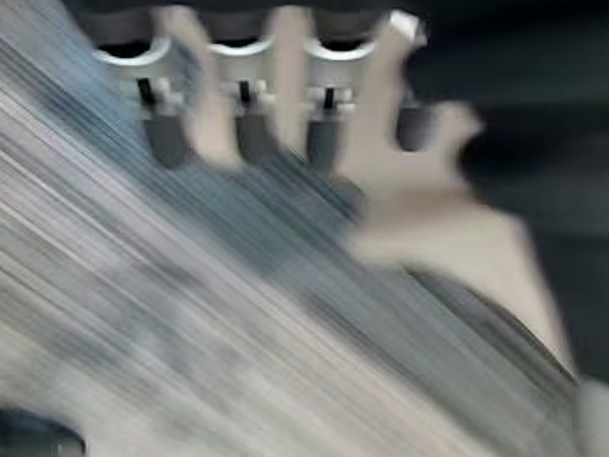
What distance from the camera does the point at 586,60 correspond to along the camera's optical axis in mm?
54

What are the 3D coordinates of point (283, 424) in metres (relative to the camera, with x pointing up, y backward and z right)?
(-0.261, -0.735, -0.030)

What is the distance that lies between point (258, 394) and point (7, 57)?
1.649 feet

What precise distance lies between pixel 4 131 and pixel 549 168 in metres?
0.611

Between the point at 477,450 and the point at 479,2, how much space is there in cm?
90.2

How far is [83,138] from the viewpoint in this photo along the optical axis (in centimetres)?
58.0

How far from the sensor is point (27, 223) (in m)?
0.580

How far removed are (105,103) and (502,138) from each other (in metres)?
0.581

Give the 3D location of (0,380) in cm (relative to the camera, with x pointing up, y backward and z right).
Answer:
(-17.3, -60.7, -34.8)

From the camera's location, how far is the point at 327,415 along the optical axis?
2.471 feet

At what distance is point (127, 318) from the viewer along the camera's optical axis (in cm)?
63.8

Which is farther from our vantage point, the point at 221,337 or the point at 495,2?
the point at 221,337

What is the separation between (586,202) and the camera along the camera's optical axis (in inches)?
2.47

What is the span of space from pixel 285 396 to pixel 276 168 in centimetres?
30.5

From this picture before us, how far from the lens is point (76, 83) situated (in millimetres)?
566

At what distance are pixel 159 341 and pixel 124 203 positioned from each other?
17.6cm

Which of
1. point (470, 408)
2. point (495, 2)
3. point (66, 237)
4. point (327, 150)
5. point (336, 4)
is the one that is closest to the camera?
point (495, 2)

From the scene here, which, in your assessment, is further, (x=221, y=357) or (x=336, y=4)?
(x=221, y=357)

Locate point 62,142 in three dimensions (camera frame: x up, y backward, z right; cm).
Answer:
(9.6, -57.3, -26.9)

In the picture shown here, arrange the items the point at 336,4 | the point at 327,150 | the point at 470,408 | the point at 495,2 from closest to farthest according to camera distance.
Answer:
the point at 495,2, the point at 336,4, the point at 327,150, the point at 470,408

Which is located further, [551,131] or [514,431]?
[514,431]

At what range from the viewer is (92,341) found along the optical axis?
0.630 meters

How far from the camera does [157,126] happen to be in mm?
144
